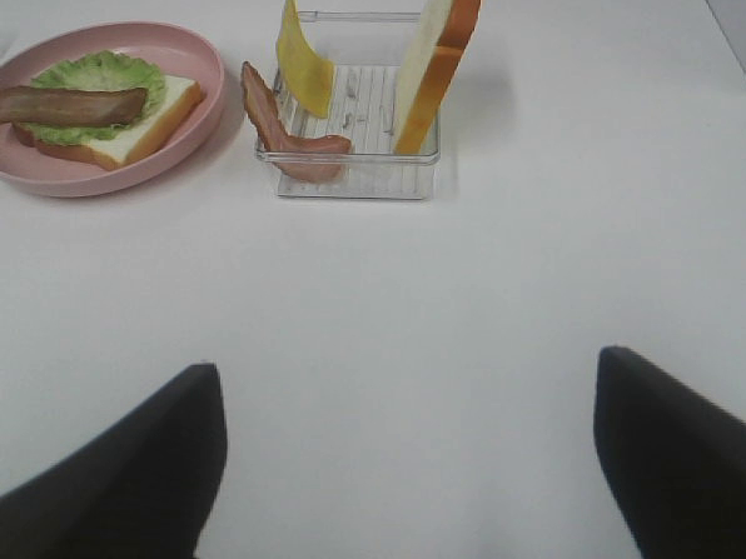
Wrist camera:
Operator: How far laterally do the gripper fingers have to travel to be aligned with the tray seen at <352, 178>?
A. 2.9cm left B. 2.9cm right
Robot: A. 2.9cm left
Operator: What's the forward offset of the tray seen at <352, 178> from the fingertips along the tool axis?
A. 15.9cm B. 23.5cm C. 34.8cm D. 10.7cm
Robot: C. 34.8cm
